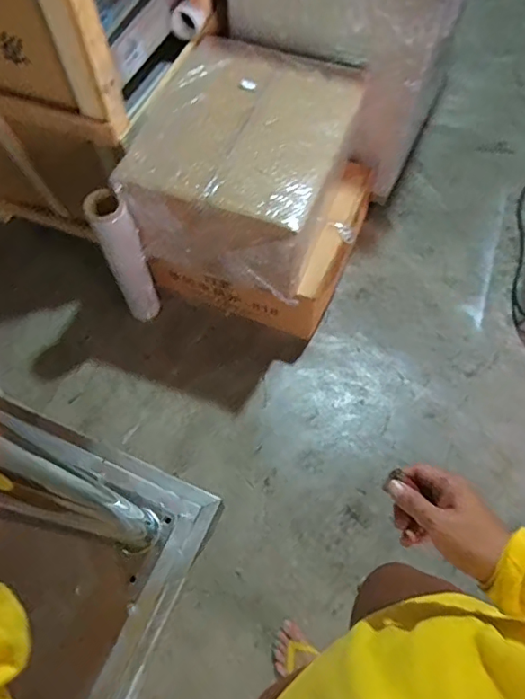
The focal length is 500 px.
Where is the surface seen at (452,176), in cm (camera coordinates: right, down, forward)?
(71.3, -64.9, 189.2)

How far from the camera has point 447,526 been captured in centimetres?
45.9

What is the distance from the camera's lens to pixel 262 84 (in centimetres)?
132.4

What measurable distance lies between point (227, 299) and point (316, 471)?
0.578 metres

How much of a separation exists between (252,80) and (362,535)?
48.75 inches

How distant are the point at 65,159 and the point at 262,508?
112.4 centimetres

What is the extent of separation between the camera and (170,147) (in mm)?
1205

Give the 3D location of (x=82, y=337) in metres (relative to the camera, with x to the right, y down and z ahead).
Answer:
(-0.633, -0.043, 1.771)

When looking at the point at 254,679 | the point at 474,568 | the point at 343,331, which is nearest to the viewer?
the point at 474,568

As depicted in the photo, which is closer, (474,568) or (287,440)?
(474,568)

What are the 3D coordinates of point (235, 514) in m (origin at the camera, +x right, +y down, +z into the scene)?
(-0.072, 0.446, 1.362)

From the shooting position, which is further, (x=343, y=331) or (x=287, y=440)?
(x=343, y=331)

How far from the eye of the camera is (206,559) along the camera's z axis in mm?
1297

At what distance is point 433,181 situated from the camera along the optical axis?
1.851 metres

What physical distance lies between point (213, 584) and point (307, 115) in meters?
1.197

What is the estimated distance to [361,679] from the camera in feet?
1.372

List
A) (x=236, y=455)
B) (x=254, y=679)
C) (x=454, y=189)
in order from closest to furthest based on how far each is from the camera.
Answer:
(x=254, y=679)
(x=236, y=455)
(x=454, y=189)

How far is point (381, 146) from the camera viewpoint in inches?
61.23

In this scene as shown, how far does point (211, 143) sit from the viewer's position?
4.175 ft

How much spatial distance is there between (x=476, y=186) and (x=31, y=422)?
1776mm

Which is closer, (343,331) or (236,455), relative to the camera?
(236,455)

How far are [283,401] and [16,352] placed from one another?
2.977 feet

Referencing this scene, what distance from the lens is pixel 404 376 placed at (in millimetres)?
1547
